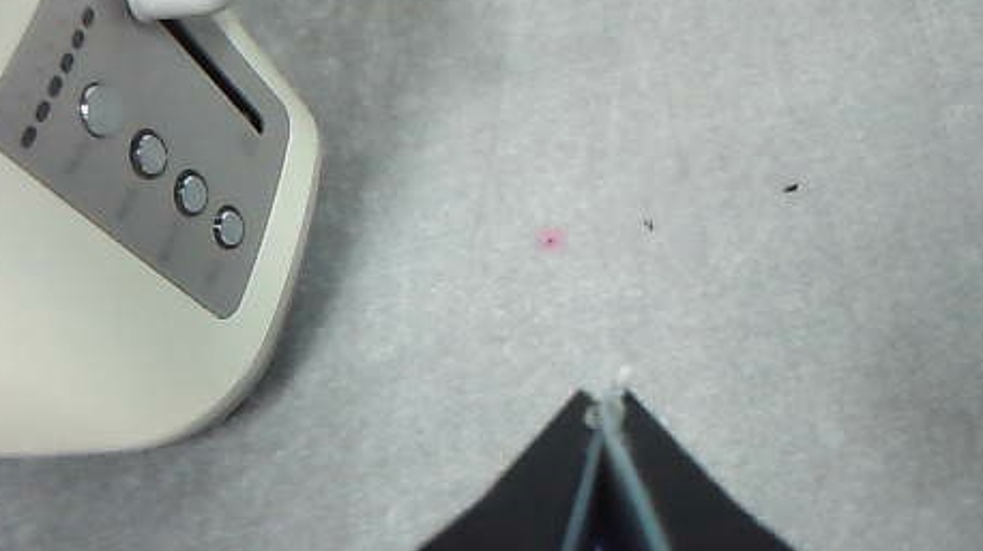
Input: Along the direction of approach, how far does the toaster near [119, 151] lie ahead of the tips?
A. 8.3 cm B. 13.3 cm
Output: B
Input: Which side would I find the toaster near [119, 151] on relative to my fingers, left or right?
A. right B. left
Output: B
